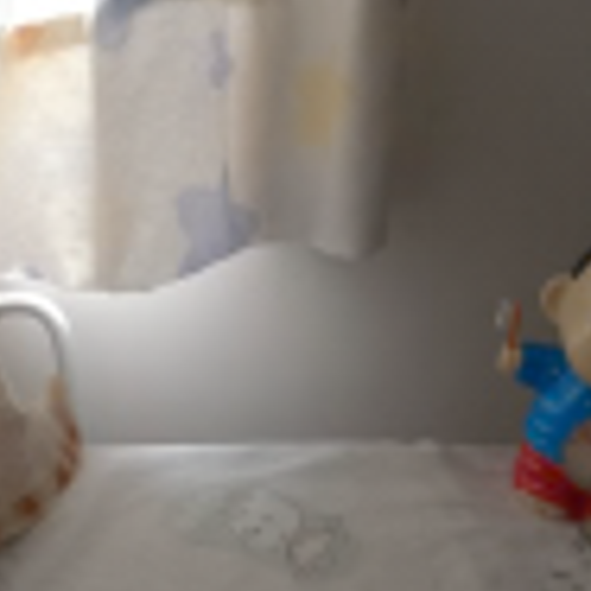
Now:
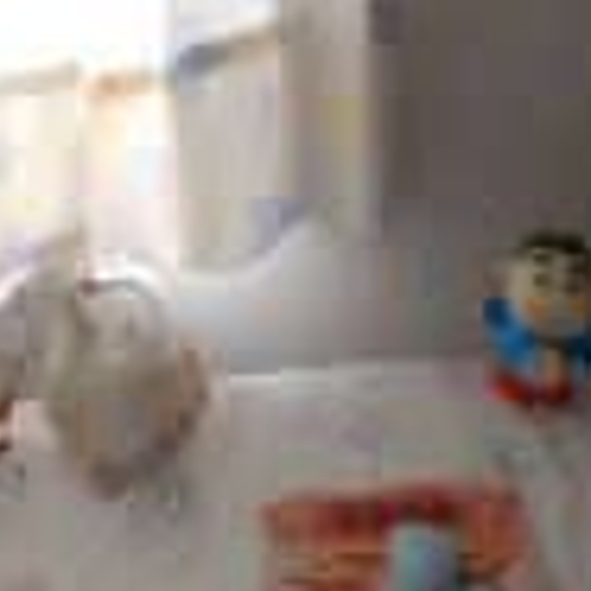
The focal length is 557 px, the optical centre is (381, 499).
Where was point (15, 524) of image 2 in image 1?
out of view
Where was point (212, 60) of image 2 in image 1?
out of view
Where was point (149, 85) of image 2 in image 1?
[76, 40]
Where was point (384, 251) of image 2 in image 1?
[370, 290]
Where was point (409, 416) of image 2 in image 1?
[388, 528]
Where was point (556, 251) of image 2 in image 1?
out of view
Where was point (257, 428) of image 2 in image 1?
[130, 530]
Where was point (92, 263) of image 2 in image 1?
out of view
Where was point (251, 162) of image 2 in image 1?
[183, 131]
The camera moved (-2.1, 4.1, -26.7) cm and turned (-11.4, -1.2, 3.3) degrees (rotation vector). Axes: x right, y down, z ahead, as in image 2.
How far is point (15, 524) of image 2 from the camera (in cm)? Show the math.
Match in image 1: out of view, so can't triangulate
Depth ≈ 49.6 cm
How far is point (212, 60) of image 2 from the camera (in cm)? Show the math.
Match in image 1: out of view, so can't triangulate
Depth ≈ 45.7 cm
